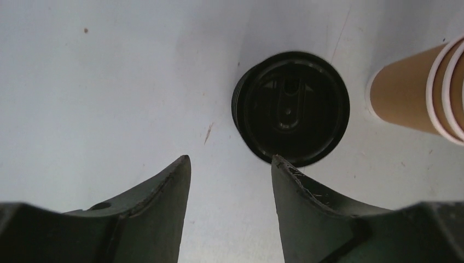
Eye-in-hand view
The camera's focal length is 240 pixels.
<question>Find the true width of the black lid seen at (290, 99). (Unit: cm) Tell me briefly.</question>
<answer>Just about 9.0 centimeters.</answer>
<question>How much distance separates the camera from the black lid seen at (290, 99) (cm)? Tell me briefly.</question>
<answer>Close to 20.6 centimeters.</answer>
